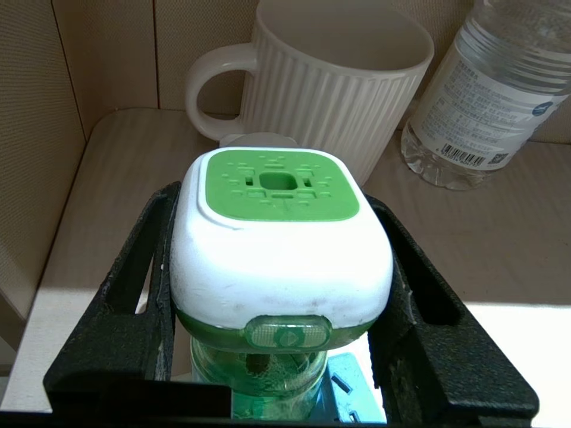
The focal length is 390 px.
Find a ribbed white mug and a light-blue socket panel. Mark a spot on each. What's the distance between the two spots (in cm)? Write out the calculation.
Ribbed white mug: pixel (330, 90), depth ≈ 18.7 cm
Light-blue socket panel: pixel (345, 381), depth ≈ 15.2 cm
Offset in the image plane ≈ 12.7 cm
Depth offset = 18.7 - 15.2 = 3.5 cm
Distance = √(offset in the image plane² + depth offset²) = √(12.7² + 3.5²) = 13.2 cm
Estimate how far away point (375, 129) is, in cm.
20.9
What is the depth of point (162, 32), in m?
0.254
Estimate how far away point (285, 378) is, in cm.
9.4
